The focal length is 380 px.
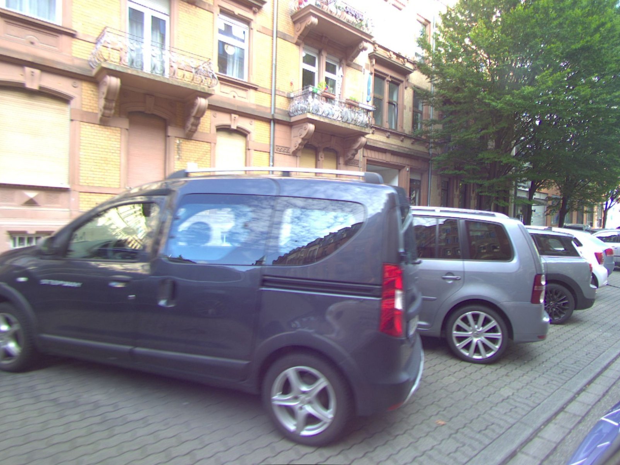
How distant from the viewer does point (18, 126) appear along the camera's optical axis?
9060 mm

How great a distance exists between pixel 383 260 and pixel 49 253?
9.11 feet

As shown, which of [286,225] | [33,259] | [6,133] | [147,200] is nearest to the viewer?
[286,225]

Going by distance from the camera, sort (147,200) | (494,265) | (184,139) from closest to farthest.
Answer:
(147,200)
(494,265)
(184,139)

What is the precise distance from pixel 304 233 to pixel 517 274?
2.31 m

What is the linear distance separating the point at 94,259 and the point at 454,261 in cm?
358

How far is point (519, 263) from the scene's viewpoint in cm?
417

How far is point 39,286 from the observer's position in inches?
126

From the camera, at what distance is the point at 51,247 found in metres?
3.06

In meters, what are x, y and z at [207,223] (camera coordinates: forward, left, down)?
(3.02, 0.80, -0.07)

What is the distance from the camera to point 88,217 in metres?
3.21

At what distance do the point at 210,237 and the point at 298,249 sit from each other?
3.37ft

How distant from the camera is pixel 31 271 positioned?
3.27 metres

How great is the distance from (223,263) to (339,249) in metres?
0.84

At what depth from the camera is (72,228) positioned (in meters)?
3.24

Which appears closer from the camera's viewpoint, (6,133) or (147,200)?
(147,200)

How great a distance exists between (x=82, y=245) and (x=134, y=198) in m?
0.80

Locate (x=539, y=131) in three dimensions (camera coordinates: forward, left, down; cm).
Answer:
(1551, -920, -389)

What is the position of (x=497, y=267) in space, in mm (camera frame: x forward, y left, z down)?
(4187, -2023, 363)

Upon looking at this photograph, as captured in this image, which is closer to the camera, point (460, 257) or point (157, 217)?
point (157, 217)

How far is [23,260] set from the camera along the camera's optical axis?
3.32m

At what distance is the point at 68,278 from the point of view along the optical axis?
3140mm

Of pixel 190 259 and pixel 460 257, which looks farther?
pixel 460 257
